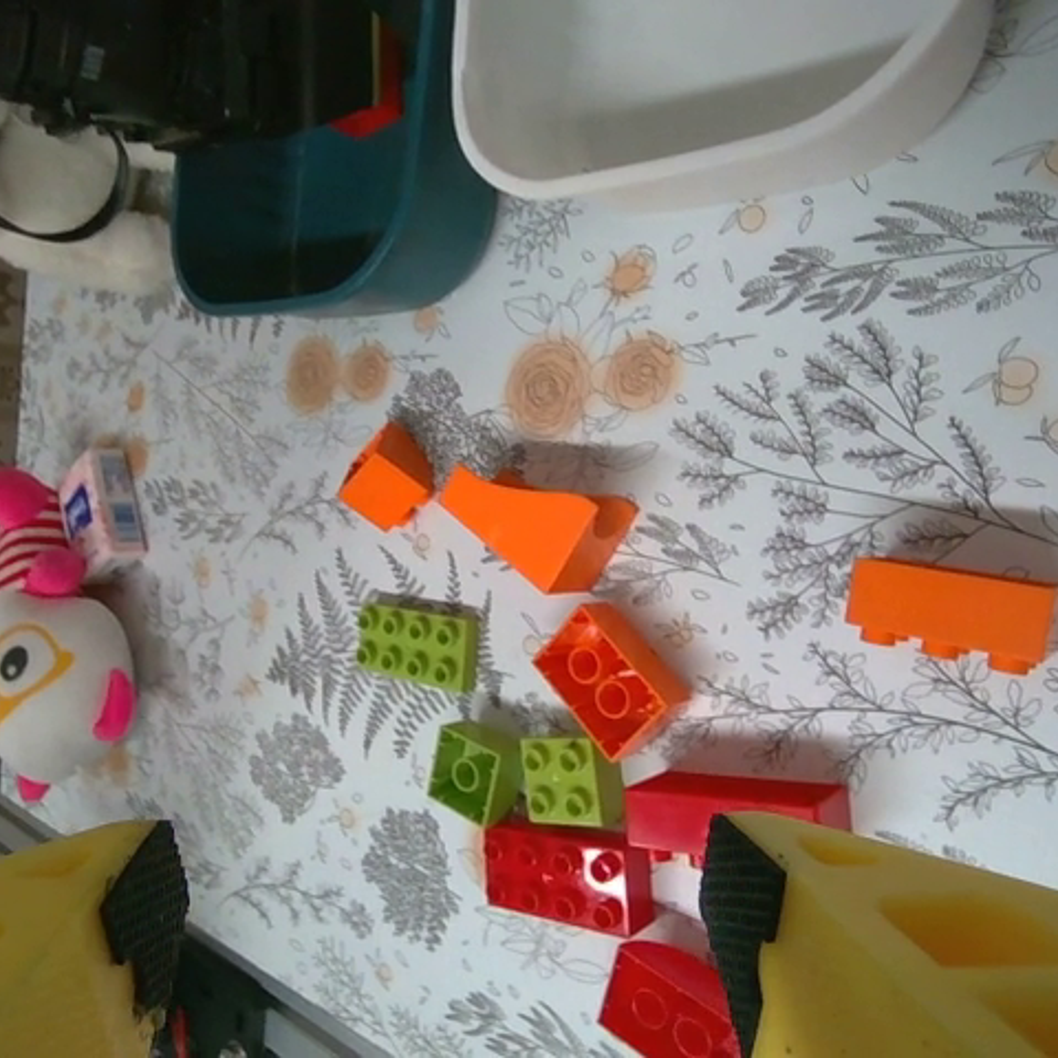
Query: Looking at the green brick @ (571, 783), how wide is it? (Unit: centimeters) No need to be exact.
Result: roughly 4 cm
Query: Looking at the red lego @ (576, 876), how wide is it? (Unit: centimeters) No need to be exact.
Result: roughly 3 cm
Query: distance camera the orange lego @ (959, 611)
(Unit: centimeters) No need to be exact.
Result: roughly 22 cm
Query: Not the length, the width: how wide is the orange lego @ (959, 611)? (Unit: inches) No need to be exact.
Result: roughly 1 in
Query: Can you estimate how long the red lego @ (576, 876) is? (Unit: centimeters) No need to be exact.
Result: roughly 6 cm
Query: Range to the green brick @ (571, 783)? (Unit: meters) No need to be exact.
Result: roughly 0.32 m
